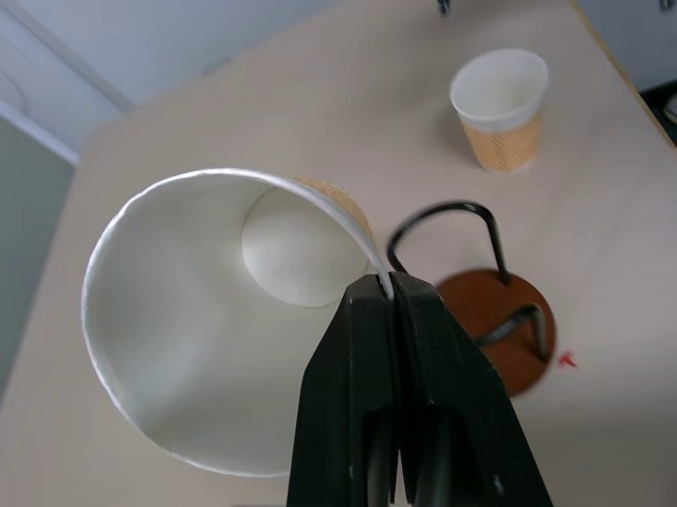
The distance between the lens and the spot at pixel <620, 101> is 36.2cm.
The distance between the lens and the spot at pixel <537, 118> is 32.7cm.
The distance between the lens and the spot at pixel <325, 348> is 7.1cm.
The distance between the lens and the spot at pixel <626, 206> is 32.3cm.
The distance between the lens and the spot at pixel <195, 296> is 14.1cm.
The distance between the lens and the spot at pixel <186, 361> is 12.4cm.
